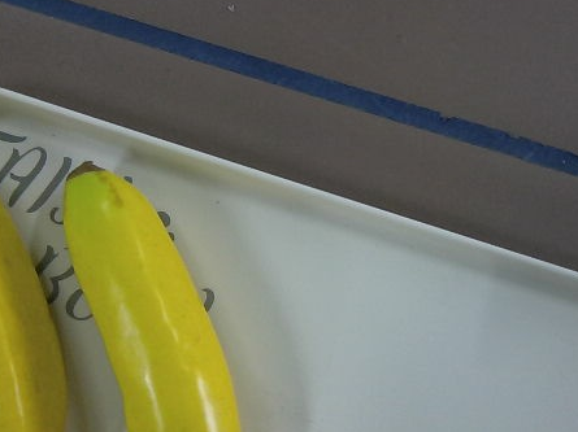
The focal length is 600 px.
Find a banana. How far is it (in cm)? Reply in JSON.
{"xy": [165, 356], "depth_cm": 22.7}
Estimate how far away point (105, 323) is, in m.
0.233
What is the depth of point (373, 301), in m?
0.263
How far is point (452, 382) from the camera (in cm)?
25.9
